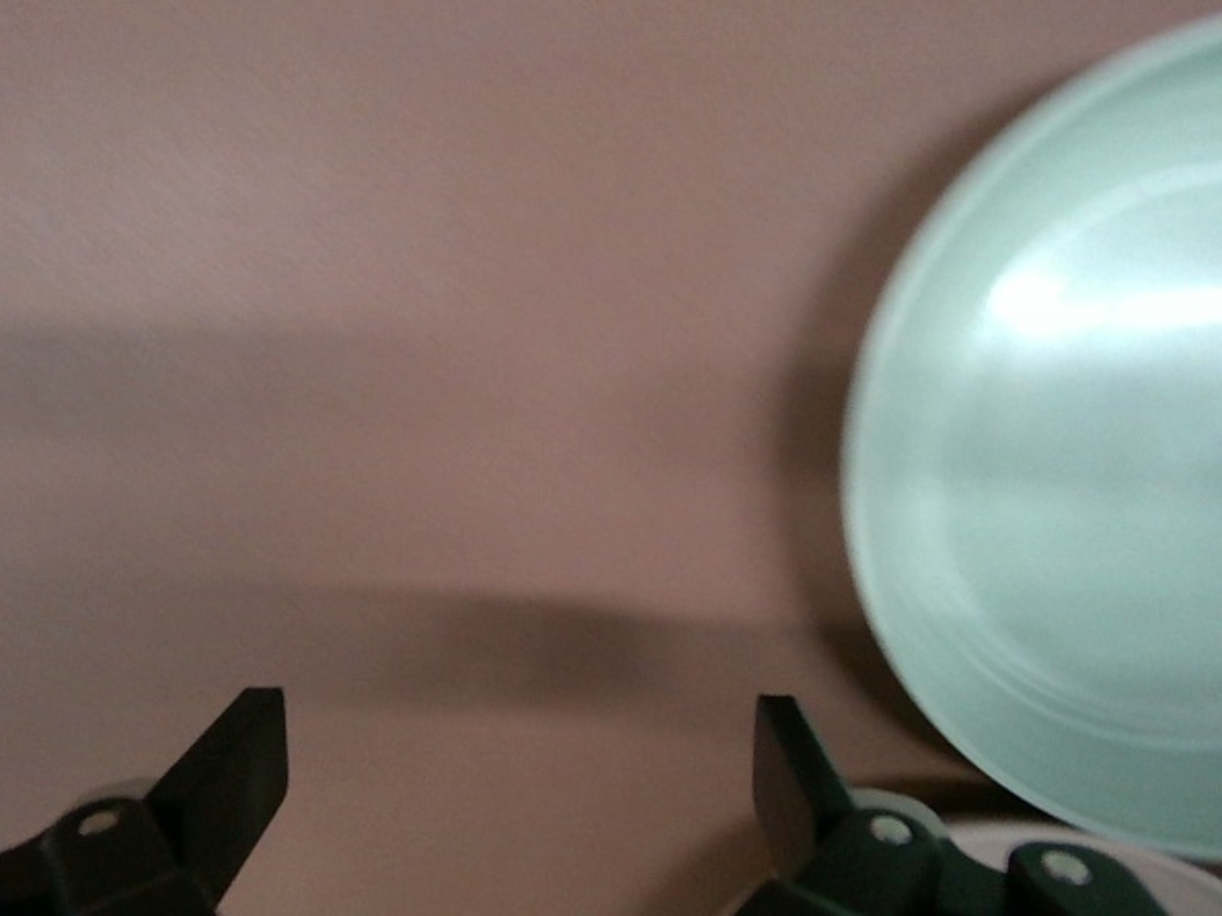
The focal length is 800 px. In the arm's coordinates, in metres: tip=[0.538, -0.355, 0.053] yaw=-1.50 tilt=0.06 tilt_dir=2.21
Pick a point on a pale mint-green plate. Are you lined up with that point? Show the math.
Pale mint-green plate: pixel (1032, 442)
Going straight down, the gripper lands at: (544, 630)
Gap right in the picture ≈ 0.126 m
Gap up in the picture ≈ 0.051 m
Picture right, in the arm's axes = (cos(yaw), sin(yaw)) = (cos(-1.50), sin(-1.50)) = (0.071, -0.997)
Picture up, in the arm's axes = (-sin(yaw), cos(yaw)) = (0.997, 0.071)
Move = gap right * picture right + gap up * picture up = 0.126 * (0.071, -0.997) + 0.051 * (0.997, 0.071) = (0.060, -0.122) m
New position = tip + move = (0.538, -0.355) + (0.060, -0.122) = (0.598, -0.477) m
Length of the move = sqrt(0.060^2 + (-0.122)^2) = 0.136 m
Lined up (within 0.02 m)? 0.136 >= 0.02, so no
